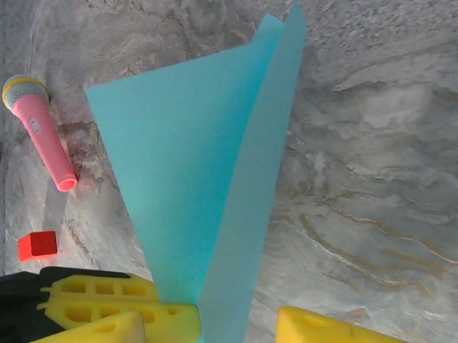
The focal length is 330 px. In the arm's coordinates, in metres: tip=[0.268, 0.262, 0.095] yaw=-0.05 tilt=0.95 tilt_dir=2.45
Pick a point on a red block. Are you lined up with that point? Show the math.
Red block: at (39, 244)
Where the gripper would land, going straight down: (342, 285)
Error right in the image: about -0.366 m
Error up in the image: about 0.007 m
Image right, in the arm's axes = (cos(yaw), sin(yaw)) = (cos(-0.05), sin(-0.05)) = (0.999, -0.050)
Image up, in the arm's axes = (-sin(yaw), cos(yaw)) = (0.050, 0.999)
Move = error right * image right + error up * image up = -0.366 * (0.999, -0.050) + 0.007 * (0.050, 0.999) = (-0.365, 0.025) m
New position = tip + move = (0.268, 0.262) + (-0.365, 0.025) = (-0.097, 0.287) m
Distance to move = sqrt((-0.365)^2 + 0.025^2) = 0.366 m
Lined up (within 0.02 m)? 0.366 >= 0.02, so no
